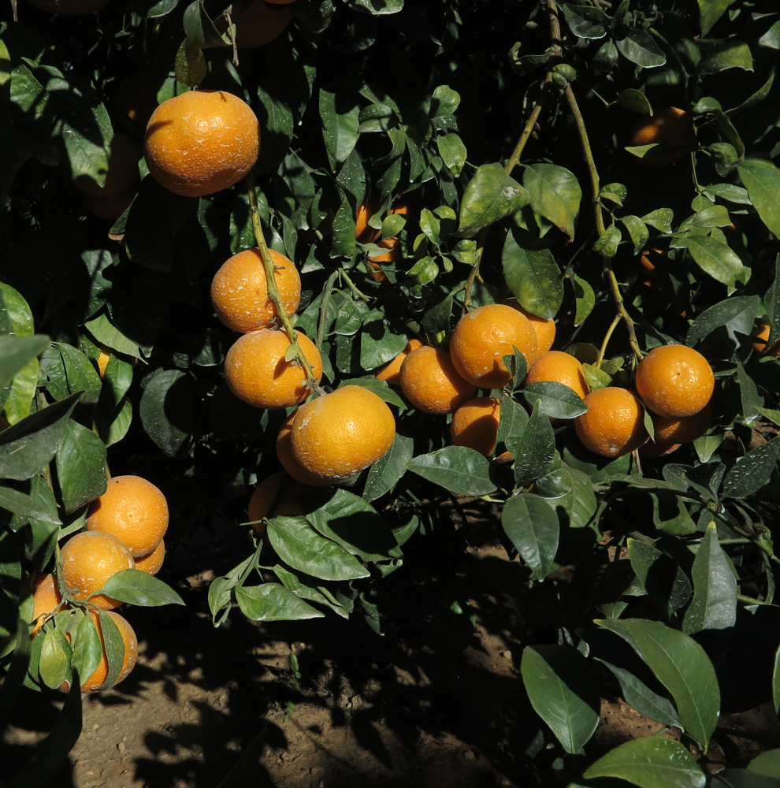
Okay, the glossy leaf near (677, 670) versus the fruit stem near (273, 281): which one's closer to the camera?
the glossy leaf
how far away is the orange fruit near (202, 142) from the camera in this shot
approximately 62.6 cm
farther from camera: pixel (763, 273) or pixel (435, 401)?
pixel (763, 273)
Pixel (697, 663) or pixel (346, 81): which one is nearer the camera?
pixel (697, 663)
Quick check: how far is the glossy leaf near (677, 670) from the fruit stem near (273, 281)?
approximately 35.7 cm
